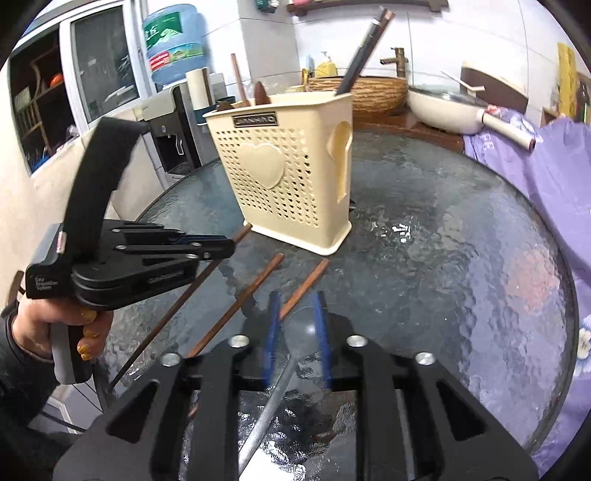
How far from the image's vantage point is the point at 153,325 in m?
0.200

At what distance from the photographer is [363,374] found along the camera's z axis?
0.061m

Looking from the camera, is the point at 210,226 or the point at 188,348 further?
the point at 210,226

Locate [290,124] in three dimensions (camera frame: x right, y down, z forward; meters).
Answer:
(-0.004, -0.086, 0.157)

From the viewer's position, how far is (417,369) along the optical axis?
2.34 inches

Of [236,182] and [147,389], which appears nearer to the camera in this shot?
[147,389]

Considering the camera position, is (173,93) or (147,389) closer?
(147,389)

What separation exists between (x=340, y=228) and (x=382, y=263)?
59 mm

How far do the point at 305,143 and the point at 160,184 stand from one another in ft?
3.797

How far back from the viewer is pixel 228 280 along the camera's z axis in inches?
9.32

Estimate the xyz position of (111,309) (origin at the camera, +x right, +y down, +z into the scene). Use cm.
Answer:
(-9.8, 3.8, 8.7)

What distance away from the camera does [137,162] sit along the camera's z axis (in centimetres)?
87.9

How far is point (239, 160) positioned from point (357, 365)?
209mm

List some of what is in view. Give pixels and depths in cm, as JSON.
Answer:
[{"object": "metal spoon", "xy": [296, 333], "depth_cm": 18.2}]

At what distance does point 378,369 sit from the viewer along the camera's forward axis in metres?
0.063

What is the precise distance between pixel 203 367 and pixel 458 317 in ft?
0.673

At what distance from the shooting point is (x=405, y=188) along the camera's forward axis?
0.322m

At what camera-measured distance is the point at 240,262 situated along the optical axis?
0.832ft
